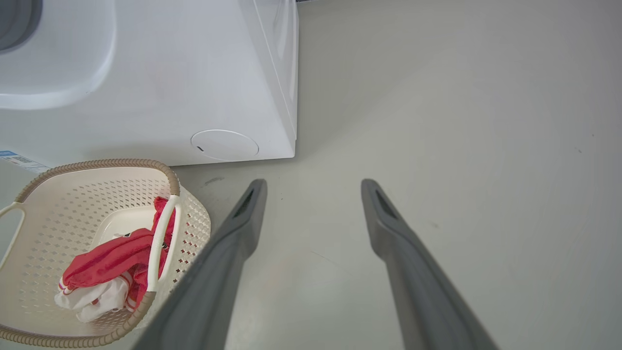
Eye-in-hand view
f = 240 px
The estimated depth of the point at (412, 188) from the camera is 429 mm.
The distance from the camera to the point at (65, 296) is 323 mm.
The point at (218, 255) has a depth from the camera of 71 mm.
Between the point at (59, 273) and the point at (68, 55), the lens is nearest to the point at (68, 55).
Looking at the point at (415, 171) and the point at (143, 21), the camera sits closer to the point at (143, 21).
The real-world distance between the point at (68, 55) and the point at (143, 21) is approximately 135 mm.
